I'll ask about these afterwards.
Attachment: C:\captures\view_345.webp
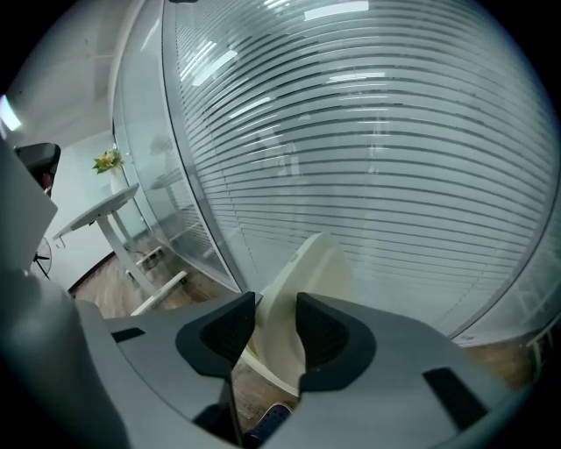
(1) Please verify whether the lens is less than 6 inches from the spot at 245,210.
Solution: No
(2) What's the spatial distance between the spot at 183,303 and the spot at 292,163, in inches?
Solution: 40.1 inches
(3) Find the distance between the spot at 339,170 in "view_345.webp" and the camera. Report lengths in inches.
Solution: 8.0 inches
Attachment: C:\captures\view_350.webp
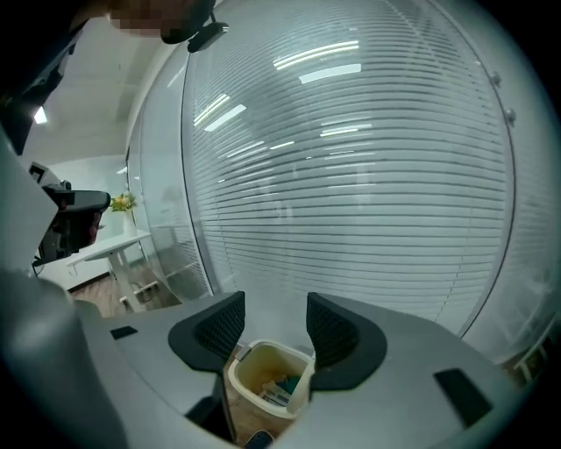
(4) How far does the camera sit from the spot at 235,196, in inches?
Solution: 14.9 inches
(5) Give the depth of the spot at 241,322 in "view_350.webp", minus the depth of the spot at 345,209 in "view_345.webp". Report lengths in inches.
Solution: -5.5 inches
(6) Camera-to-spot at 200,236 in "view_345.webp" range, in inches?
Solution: 23.9 inches
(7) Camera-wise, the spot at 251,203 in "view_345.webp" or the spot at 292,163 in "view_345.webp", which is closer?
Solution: The spot at 292,163 in "view_345.webp"
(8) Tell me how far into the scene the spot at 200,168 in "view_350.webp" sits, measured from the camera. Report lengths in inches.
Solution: 16.9 inches
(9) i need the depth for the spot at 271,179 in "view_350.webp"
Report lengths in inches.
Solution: 12.1 inches
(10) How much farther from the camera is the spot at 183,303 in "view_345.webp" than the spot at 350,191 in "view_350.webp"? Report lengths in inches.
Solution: 17.5 inches
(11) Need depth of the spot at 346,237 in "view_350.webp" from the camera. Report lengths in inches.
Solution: 10.2 inches
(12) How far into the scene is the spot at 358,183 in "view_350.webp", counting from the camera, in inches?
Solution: 8.6 inches
